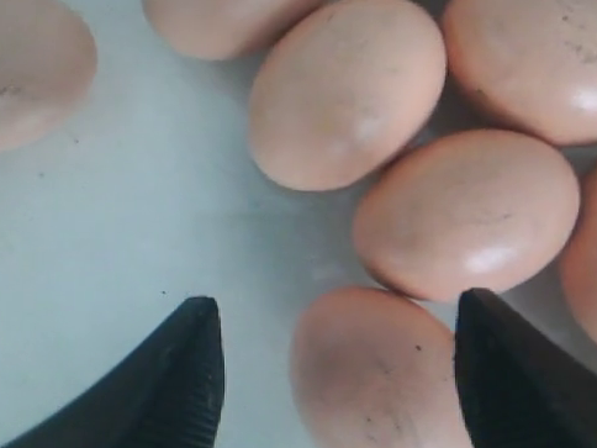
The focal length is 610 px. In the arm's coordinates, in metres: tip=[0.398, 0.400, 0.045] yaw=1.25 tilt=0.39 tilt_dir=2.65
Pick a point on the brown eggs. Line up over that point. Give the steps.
Brown eggs: pixel (380, 396)
Where the gripper would land: (326, 312)
Error right in the image ≈ 0.011 m
Error up in the image ≈ -0.015 m
Image right, in the arm's axes = (cos(yaw), sin(yaw)) = (cos(1.25), sin(1.25)) = (0.315, 0.949)
Image up, in the arm's axes = (-sin(yaw), cos(yaw)) = (-0.949, 0.315)
Move = error right × image right + error up × image up = 0.011 × (0.315, 0.949) + (-0.015) × (-0.949, 0.315) = (0.018, 0.006) m
Target = tip + move = (0.398, 0.400) + (0.018, 0.006) = (0.416, 0.406) m
Distance to move = √(0.018² + 0.006²) = 0.019 m
Lined up already (within 0.02 m)? 0.019 < 0.02, so yes
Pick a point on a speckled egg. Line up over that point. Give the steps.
Speckled egg: pixel (549, 53)
Where the gripper would land: (326, 312)
Error right in the image ≈ 0.052 m
Error up in the image ≈ 0.063 m
Image right, in the arm's axes = (cos(yaw), sin(yaw)) = (cos(1.25), sin(1.25)) = (0.315, 0.949)
Image up, in the arm's axes = (-sin(yaw), cos(yaw)) = (-0.949, 0.315)
Move = error right × image right + error up × image up = 0.052 × (0.315, 0.949) + 0.063 × (-0.949, 0.315) = (-0.043, 0.069) m
Target = tip + move = (0.398, 0.400) + (-0.043, 0.069) = (0.355, 0.469) m
Distance to move = √((-0.043)² + 0.069²) = 0.081 m
Lined up already (within 0.02 m)? 0.081 ≥ 0.02, so no
